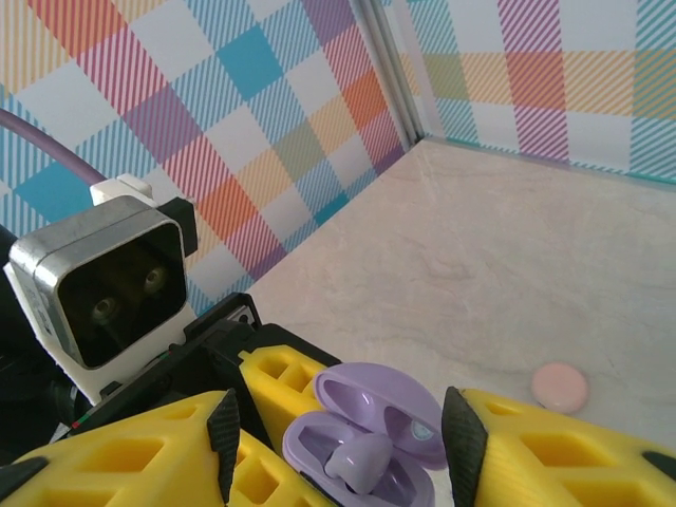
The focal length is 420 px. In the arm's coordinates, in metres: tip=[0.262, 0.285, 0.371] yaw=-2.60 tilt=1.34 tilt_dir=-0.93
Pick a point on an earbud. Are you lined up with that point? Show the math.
Earbud: at (360, 459)
Spot straight below the gripper: (370, 449)
Gap right in the picture: about -0.003 m
Gap up in the picture: about -0.003 m
Picture right, in the arm's axes = (cos(yaw), sin(yaw)) = (cos(-2.60), sin(-2.60)) = (-0.857, -0.516)
Picture up, in the arm's axes = (-sin(yaw), cos(yaw)) = (0.516, -0.857)
Move = gap right * picture right + gap up * picture up = -0.003 * (-0.857, -0.516) + (-0.003) * (0.516, -0.857) = (0.001, 0.004) m
New position = tip + move = (0.262, 0.285) + (0.001, 0.004) = (0.263, 0.289) m
Length of the move = sqrt(0.001^2 + 0.004^2) = 0.004 m
Lined up (within 0.02 m)? 0.004 < 0.02, so yes
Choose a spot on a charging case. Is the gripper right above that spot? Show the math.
Charging case: at (364, 396)
Spot straight below the gripper: (370, 449)
Gap right in the picture: about -0.002 m
Gap up in the picture: about 0.016 m
Picture right, in the arm's axes = (cos(yaw), sin(yaw)) = (cos(-2.60), sin(-2.60)) = (-0.857, -0.516)
Picture up, in the arm's axes = (-sin(yaw), cos(yaw)) = (0.516, -0.857)
Move = gap right * picture right + gap up * picture up = -0.002 * (-0.857, -0.516) + 0.016 * (0.516, -0.857) = (0.010, -0.013) m
New position = tip + move = (0.262, 0.285) + (0.010, -0.013) = (0.272, 0.272) m
Length of the move = sqrt(0.010^2 + (-0.013)^2) = 0.016 m
Lined up (within 0.02 m)? 0.016 < 0.02, so yes
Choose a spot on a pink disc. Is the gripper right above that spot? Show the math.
Pink disc: at (560, 388)
Spot straight below the gripper: (370, 449)
Gap right in the picture: about 0.097 m
Gap up in the picture: about 0.173 m
Picture right, in the arm's axes = (cos(yaw), sin(yaw)) = (cos(-2.60), sin(-2.60)) = (-0.857, -0.516)
Picture up, in the arm's axes = (-sin(yaw), cos(yaw)) = (0.516, -0.857)
Move = gap right * picture right + gap up * picture up = 0.097 * (-0.857, -0.516) + 0.173 * (0.516, -0.857) = (0.006, -0.198) m
New position = tip + move = (0.262, 0.285) + (0.006, -0.198) = (0.268, 0.087) m
Length of the move = sqrt(0.006^2 + (-0.198)^2) = 0.198 m
Lined up (within 0.02 m)? 0.198 >= 0.02, so no
